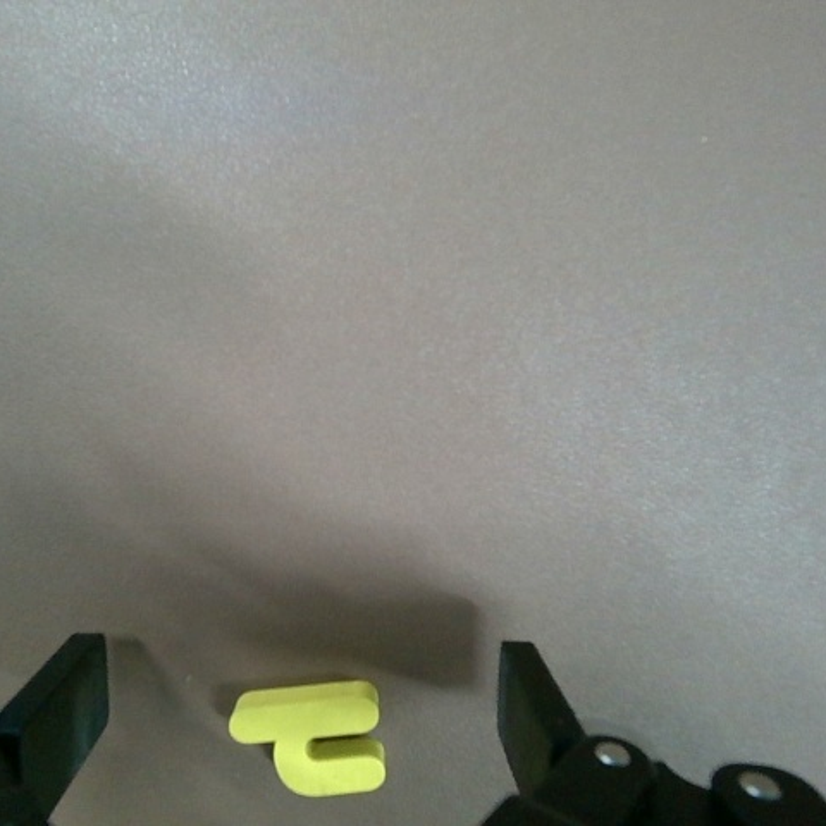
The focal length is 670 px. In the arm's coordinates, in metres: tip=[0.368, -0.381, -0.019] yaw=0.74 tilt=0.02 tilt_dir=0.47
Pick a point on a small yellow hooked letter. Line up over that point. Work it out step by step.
Small yellow hooked letter: pixel (308, 737)
Where the gripper would land: (304, 672)
Error right in the picture ≈ 0.002 m
Error up in the picture ≈ -0.007 m
Picture right, in the arm's axes = (cos(yaw), sin(yaw)) = (cos(0.74), sin(0.74)) = (0.738, 0.674)
Picture up, in the arm's axes = (-sin(yaw), cos(yaw)) = (-0.674, 0.738)
Move = error right × picture right + error up × picture up = 0.002 × (0.738, 0.674) + (-0.007) × (-0.674, 0.738) = (0.006, -0.004) m
New position = tip + move = (0.368, -0.381) + (0.006, -0.004) = (0.374, -0.385) m
Length of the move = √(0.006² + (-0.004)²) = 0.007 m
Lined up to begin with (within 0.02 m)? 0.007 < 0.02, so yes
